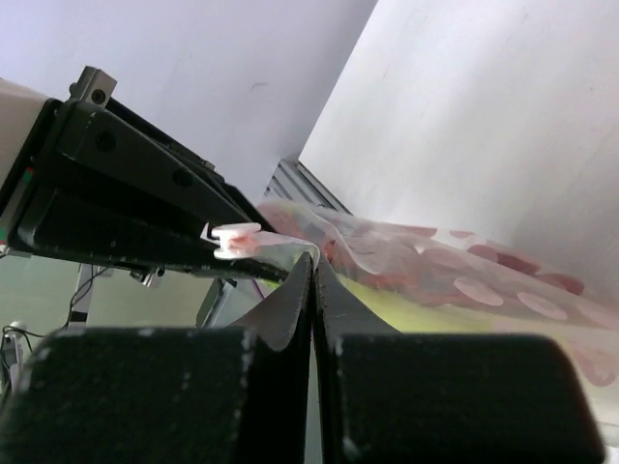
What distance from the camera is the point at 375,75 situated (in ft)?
1.993

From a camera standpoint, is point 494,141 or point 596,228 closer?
point 596,228

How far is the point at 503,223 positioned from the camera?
1.300ft

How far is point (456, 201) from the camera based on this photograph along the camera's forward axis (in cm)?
44.8

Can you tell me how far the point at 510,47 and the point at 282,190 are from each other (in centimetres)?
44.1

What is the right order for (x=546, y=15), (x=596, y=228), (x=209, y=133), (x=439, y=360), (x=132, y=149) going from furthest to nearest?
(x=209, y=133)
(x=546, y=15)
(x=596, y=228)
(x=132, y=149)
(x=439, y=360)

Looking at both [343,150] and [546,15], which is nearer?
[546,15]

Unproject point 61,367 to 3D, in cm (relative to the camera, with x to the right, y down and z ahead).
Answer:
(-2.4, 1.3, 3.6)

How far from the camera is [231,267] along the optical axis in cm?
19.6

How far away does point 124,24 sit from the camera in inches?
23.07

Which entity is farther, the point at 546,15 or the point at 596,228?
the point at 546,15

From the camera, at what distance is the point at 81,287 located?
62.7 cm

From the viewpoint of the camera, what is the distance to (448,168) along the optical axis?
466 mm

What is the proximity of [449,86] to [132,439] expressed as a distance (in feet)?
1.751

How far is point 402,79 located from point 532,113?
216mm

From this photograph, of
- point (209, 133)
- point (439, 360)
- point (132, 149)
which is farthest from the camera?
point (209, 133)

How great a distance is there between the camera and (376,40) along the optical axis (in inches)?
24.49

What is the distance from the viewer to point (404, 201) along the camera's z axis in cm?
51.3

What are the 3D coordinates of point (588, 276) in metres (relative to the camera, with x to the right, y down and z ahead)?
(0.240, 0.038, 0.326)

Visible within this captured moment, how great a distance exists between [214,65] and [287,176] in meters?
0.238

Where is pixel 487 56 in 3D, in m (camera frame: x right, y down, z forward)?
(0.208, -0.212, 0.447)

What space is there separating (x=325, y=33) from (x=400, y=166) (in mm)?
349

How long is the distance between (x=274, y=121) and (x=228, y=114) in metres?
0.092
